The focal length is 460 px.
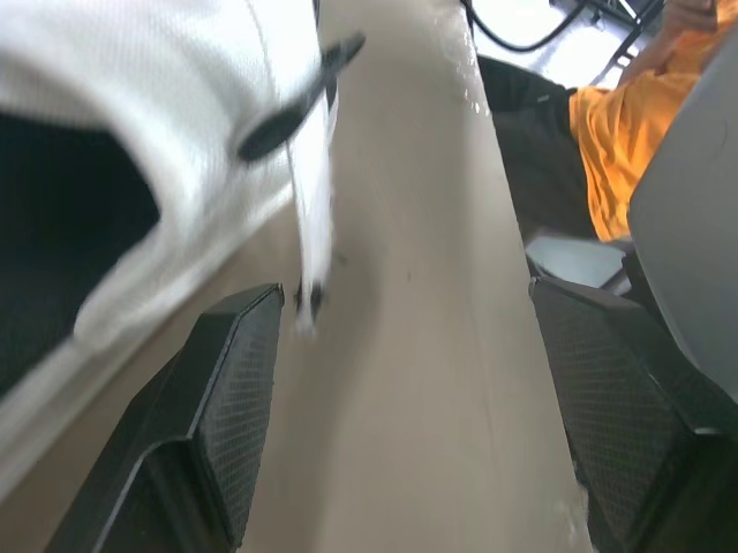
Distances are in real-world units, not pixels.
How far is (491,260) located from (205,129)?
0.122 meters

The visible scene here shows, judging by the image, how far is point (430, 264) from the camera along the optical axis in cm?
16.3

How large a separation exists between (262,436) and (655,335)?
6.9cm

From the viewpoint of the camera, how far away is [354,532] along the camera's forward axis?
3.94 inches

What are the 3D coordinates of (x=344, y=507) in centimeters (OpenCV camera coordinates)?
(-0.6, 5.4, 10.3)

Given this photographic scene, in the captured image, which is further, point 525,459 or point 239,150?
point 525,459

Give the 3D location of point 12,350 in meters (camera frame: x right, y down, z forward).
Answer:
(-0.073, 0.016, 0.091)

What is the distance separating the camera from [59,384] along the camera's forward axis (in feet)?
0.305

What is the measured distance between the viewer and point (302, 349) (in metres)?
0.121

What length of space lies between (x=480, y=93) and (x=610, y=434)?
0.239m

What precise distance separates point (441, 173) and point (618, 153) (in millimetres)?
769

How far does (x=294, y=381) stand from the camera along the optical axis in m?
0.115

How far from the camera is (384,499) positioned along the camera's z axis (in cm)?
10.7

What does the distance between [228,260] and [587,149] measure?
34.51 inches

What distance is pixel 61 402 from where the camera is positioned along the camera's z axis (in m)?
0.093

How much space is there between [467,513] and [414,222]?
10.0cm

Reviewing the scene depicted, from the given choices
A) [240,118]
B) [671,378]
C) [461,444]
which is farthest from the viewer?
[461,444]

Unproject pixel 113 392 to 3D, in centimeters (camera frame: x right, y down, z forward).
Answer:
(-5.7, 2.6, 9.9)

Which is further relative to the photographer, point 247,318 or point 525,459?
point 525,459

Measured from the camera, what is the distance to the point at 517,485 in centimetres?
12.2

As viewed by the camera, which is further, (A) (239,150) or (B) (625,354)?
(A) (239,150)

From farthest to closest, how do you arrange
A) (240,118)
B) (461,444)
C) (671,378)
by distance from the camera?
(461,444) → (240,118) → (671,378)

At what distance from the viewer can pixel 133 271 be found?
0.302 feet
